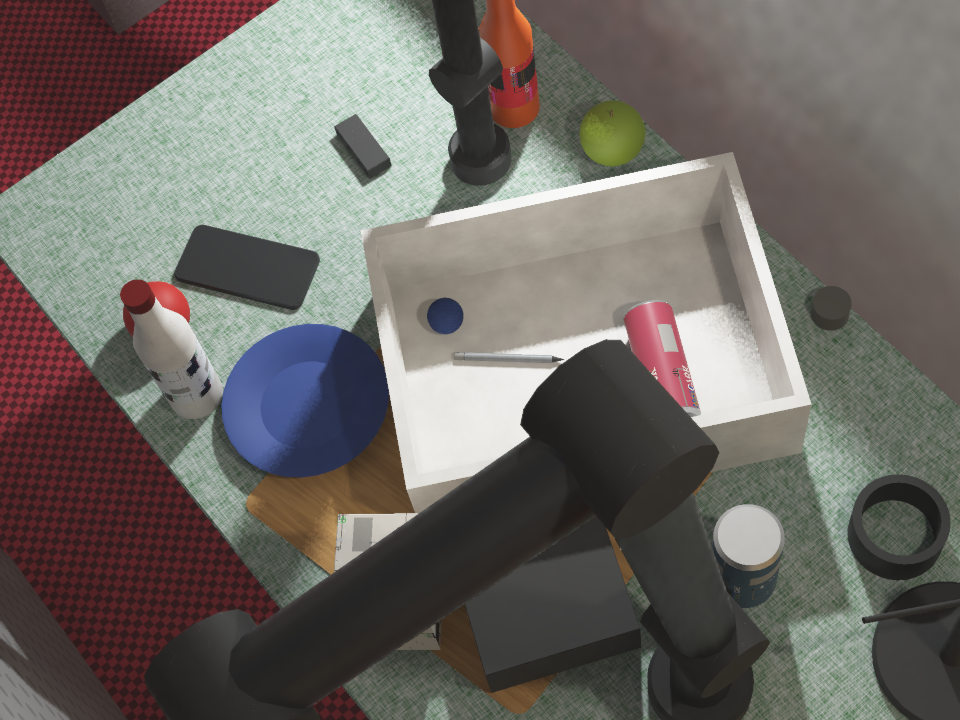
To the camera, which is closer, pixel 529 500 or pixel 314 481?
pixel 529 500

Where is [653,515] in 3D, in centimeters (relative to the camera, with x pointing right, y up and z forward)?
(9.8, -8.8, 91.0)

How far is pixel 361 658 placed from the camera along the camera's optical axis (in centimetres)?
95.1

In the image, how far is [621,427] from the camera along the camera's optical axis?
872 mm

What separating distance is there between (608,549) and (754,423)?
188 mm

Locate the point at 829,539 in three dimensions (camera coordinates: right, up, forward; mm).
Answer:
(352, -181, 1621)

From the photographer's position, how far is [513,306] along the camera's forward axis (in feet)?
5.805

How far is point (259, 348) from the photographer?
69.35 inches

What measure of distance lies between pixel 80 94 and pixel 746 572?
1.849 m

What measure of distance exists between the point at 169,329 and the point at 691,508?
75.1cm

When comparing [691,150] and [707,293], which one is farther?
[691,150]

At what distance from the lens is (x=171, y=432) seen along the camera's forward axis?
1747 mm

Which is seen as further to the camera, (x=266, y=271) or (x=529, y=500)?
(x=266, y=271)

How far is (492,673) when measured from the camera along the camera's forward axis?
5.010 ft

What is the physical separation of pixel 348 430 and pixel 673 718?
18.14 inches

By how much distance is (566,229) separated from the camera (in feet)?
5.723

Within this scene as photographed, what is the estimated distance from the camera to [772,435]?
160.7 cm
